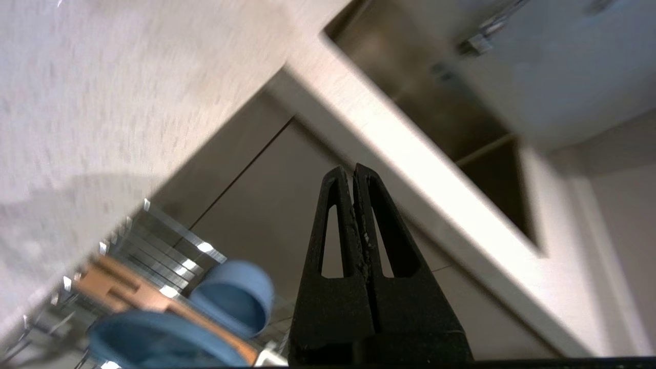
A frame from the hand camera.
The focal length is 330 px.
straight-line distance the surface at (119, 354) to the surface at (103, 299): 72 millimetres
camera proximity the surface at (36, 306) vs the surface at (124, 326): the surface at (36, 306)
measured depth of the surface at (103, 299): 421 millimetres
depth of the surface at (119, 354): 409 millimetres
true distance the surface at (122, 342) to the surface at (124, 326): 36 millimetres
